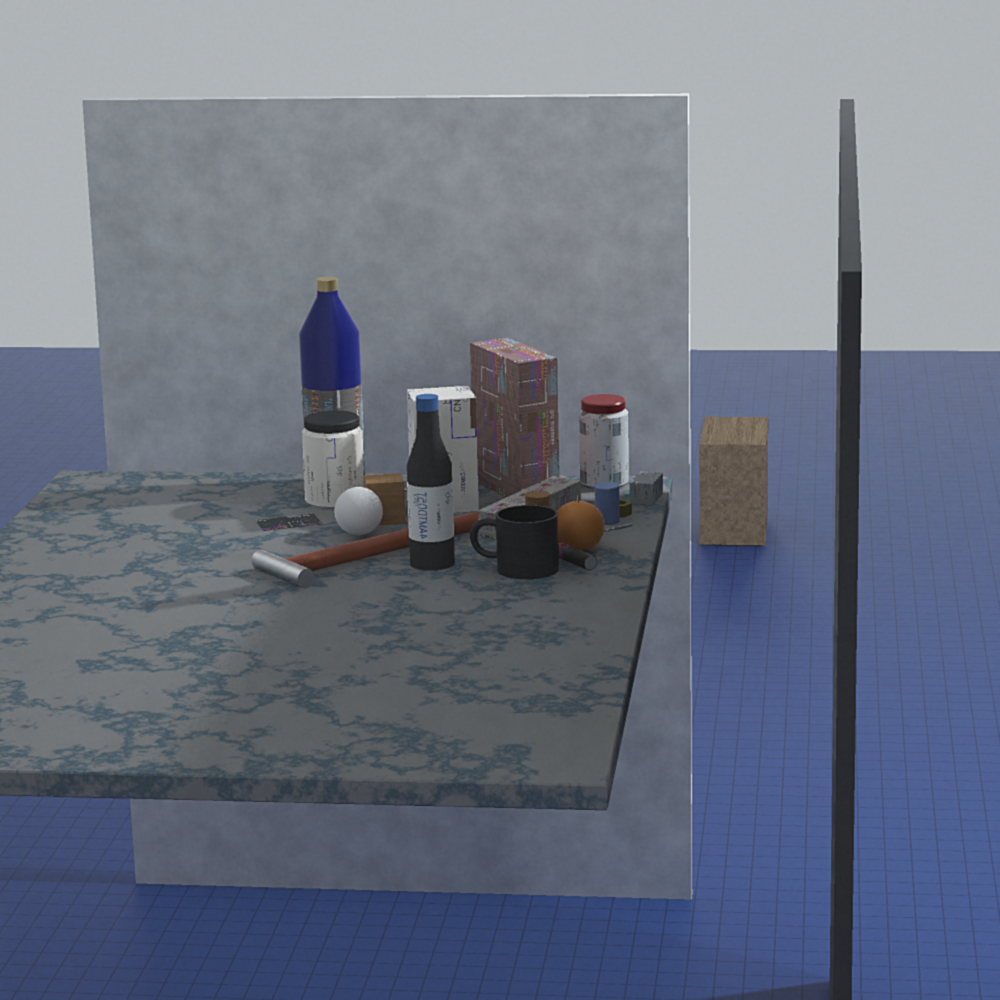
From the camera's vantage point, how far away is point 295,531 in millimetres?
3729

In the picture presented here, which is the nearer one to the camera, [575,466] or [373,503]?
[373,503]

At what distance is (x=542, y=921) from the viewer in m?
4.394

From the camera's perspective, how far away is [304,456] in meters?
3.827

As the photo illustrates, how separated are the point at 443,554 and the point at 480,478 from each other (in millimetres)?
404

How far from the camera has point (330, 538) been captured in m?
3.693

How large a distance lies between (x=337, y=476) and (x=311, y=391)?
145 millimetres

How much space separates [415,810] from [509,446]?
895mm

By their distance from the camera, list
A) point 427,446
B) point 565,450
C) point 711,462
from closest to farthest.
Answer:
point 427,446, point 565,450, point 711,462

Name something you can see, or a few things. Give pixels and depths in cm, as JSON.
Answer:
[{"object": "box", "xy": [646, 488], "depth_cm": 380.3}, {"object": "bottle", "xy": [430, 492], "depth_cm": 351.3}]

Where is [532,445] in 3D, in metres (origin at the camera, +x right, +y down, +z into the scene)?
(0.046, -0.078, 3.807)

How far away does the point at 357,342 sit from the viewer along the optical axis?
3.872 metres

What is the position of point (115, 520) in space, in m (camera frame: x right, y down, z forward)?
(-0.548, 0.029, 3.802)

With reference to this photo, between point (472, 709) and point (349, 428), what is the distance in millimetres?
849

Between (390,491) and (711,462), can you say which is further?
(711,462)

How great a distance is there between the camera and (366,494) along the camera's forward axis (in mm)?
3679

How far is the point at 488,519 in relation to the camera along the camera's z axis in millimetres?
3526

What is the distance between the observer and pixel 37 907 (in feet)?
14.743
